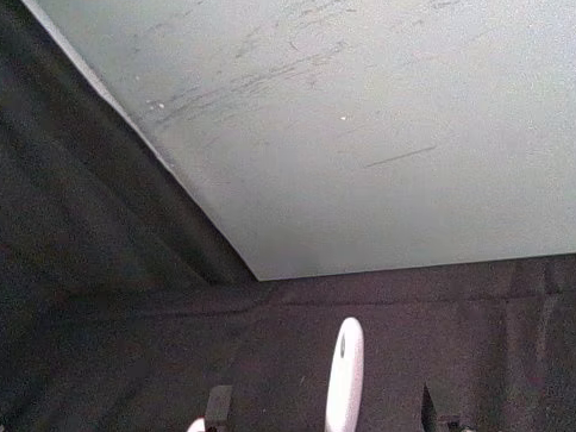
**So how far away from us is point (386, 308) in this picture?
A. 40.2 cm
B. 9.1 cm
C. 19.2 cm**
A. 40.2 cm

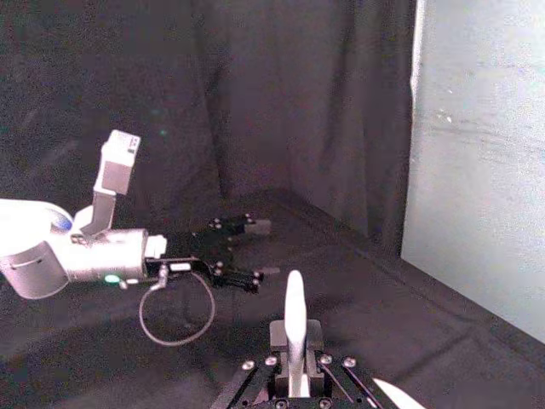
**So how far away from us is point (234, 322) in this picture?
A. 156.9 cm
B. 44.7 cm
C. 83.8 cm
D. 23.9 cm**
B. 44.7 cm

